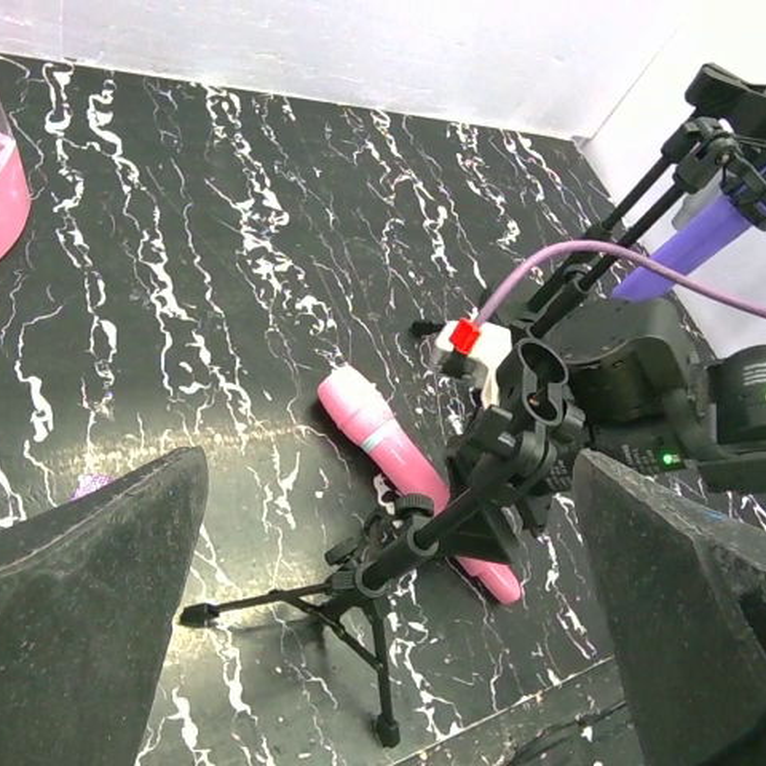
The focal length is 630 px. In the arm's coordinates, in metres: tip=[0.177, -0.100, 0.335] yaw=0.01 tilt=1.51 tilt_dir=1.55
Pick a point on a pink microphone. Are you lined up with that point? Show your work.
Pink microphone: at (350, 398)
Spot straight below the gripper: (173, 692)
Gap right in the picture ≈ 0.089 m
Gap up in the picture ≈ 0.221 m
Picture right, in the arm's axes = (cos(yaw), sin(yaw)) = (cos(0.01), sin(0.01)) = (1.000, 0.010)
Picture up, in the arm's axes = (-sin(yaw), cos(yaw)) = (-0.010, 1.000)
Move = gap right · picture right + gap up · picture up = 0.089 · (1.000, 0.010) + 0.221 · (-0.010, 1.000) = (0.087, 0.222) m
New position = tip + move = (0.177, -0.100) + (0.087, 0.222) = (0.264, 0.122) m
Distance to move = √(0.087² + 0.222²) = 0.238 m
Lined up (within 0.02 m)? 0.238 ≥ 0.02, so no
